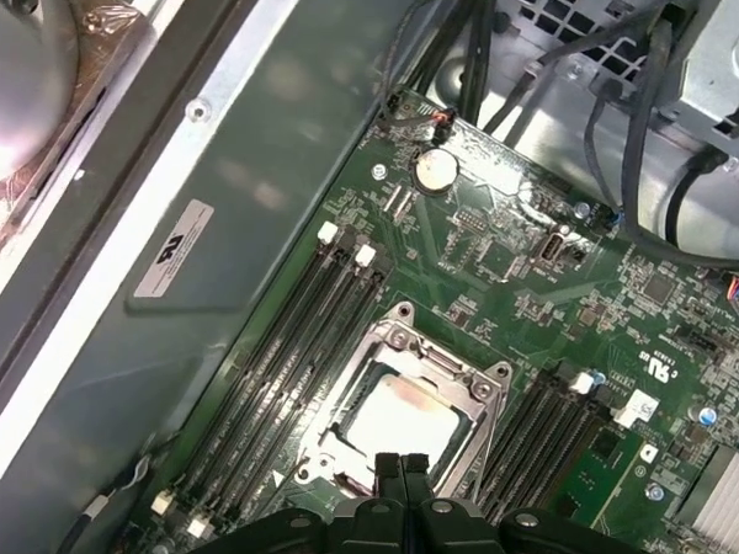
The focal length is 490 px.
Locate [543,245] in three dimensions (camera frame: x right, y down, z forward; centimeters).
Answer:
(8.1, -1.5, 22.9)

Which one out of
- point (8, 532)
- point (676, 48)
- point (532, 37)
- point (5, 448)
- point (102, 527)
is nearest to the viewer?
point (5, 448)

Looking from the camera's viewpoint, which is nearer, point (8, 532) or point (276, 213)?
point (8, 532)

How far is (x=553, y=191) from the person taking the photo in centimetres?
23.9

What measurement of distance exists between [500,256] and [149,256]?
167 mm

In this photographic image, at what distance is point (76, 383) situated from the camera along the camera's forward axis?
12.4 centimetres

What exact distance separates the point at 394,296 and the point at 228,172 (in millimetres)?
121

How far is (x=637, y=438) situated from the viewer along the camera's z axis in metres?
0.203

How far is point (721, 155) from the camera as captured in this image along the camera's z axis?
0.795ft

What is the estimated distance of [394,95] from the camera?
9.30 inches

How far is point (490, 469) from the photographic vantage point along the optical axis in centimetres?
23.1

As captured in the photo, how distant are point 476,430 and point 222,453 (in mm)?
124

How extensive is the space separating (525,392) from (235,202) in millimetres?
163

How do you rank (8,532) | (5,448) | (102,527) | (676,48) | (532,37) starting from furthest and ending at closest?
(532,37), (102,527), (676,48), (8,532), (5,448)

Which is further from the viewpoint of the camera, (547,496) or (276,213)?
(547,496)

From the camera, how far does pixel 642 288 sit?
23.6 cm

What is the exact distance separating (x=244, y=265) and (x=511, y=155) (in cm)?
14.0

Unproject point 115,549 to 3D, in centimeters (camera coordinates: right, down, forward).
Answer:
(-12.6, 13.5, 23.7)

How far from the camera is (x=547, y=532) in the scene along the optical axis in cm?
10.2

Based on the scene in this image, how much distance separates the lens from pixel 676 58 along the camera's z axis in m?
0.167

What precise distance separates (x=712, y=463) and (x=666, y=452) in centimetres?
2.1

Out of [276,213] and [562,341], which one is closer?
[276,213]

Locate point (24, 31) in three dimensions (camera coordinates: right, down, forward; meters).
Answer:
(-0.169, -0.120, 0.240)
